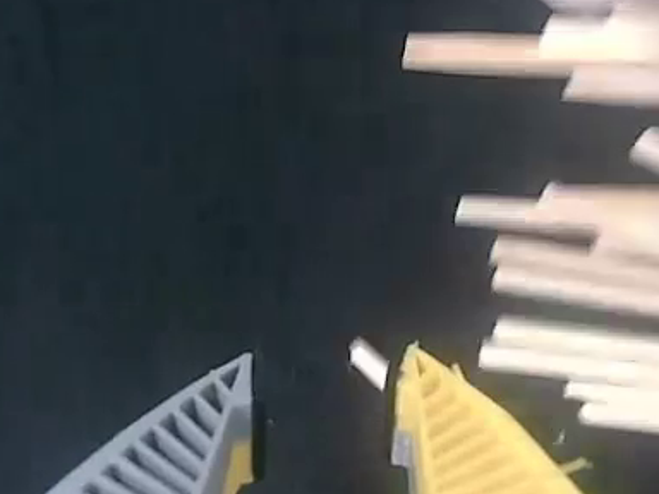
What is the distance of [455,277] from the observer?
20.5cm

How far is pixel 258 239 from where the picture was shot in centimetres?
21.1

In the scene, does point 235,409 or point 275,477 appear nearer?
point 235,409

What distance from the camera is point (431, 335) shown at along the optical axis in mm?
204

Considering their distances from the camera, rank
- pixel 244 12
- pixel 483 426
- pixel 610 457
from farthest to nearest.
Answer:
pixel 244 12
pixel 610 457
pixel 483 426

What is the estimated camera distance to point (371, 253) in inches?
8.17

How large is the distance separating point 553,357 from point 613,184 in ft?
0.157

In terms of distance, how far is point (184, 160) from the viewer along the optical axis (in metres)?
0.215

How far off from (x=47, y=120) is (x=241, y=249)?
0.216 ft

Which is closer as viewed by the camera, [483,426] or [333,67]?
[483,426]

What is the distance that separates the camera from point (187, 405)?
11.8 cm

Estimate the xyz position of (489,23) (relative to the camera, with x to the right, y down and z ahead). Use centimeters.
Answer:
(4.3, -6.0, 21.1)

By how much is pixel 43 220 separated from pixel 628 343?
15.9cm

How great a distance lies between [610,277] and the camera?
0.656 ft

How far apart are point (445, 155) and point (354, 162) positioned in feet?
0.080

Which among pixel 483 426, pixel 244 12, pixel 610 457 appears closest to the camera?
pixel 483 426

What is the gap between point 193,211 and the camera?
213 mm

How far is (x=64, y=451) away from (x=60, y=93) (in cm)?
9.8

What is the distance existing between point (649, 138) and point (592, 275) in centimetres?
3.9

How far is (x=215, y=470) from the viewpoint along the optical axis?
0.345 ft

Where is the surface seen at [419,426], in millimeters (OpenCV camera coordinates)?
(13, 26, 114)

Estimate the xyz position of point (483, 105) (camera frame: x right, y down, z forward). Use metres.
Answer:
(0.041, -0.038, 0.209)

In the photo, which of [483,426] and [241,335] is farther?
[241,335]
